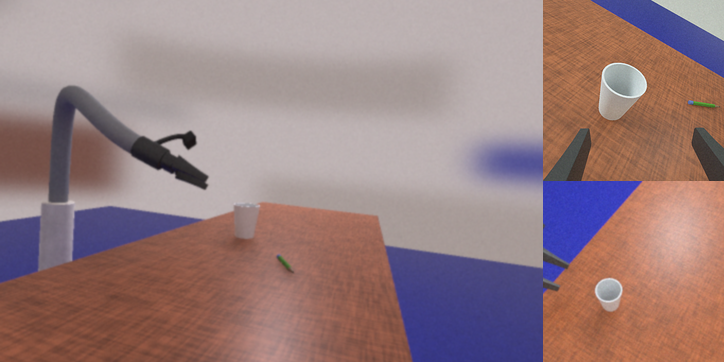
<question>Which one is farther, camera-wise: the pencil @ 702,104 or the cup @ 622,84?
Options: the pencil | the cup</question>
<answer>the pencil</answer>
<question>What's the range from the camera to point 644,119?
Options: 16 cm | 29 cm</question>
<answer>29 cm</answer>
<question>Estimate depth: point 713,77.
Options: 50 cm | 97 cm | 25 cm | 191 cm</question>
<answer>50 cm</answer>
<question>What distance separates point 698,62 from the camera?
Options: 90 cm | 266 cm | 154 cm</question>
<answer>266 cm</answer>
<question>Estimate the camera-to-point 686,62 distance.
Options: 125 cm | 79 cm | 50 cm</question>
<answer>50 cm</answer>
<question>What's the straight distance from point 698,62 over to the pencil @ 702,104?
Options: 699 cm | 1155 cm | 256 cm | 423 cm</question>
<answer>256 cm</answer>
